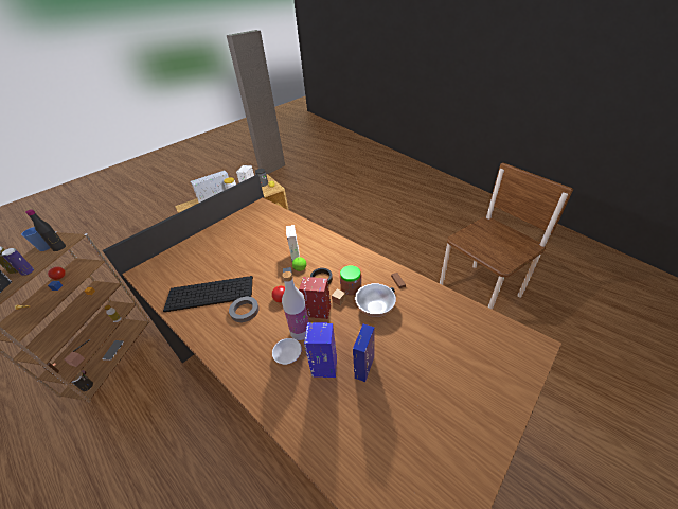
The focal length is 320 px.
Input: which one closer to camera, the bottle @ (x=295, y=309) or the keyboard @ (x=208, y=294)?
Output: bottle
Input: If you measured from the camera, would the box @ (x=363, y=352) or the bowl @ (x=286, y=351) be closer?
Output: box
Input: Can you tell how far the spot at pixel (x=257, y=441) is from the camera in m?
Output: 1.66
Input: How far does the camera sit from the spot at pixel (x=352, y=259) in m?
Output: 1.51
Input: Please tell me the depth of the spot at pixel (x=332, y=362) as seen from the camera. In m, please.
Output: 1.01
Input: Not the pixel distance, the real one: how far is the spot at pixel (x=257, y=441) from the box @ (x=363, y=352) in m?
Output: 1.10
